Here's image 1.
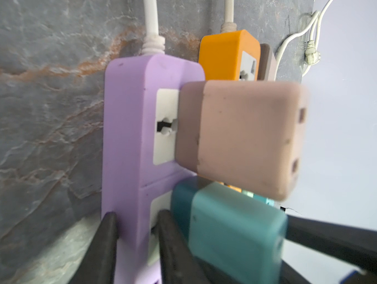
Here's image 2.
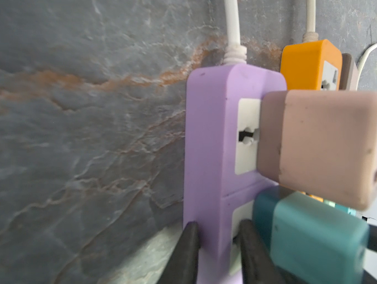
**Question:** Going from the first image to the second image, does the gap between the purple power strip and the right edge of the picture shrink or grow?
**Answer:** shrink

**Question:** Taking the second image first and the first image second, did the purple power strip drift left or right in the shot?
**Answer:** left

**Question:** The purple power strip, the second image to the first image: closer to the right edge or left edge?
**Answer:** left edge

